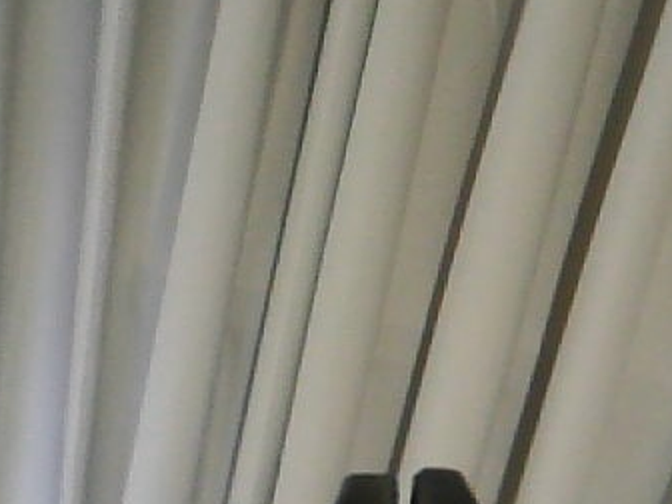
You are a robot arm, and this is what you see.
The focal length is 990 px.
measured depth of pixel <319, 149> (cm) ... 92.3
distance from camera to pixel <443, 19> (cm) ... 81.1
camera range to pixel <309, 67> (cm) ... 92.7
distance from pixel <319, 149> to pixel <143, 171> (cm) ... 16.5
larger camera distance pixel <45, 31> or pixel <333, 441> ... pixel <333, 441>
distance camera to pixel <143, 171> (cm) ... 94.3
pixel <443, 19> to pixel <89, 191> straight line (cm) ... 35.8
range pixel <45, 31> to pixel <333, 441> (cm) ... 45.4
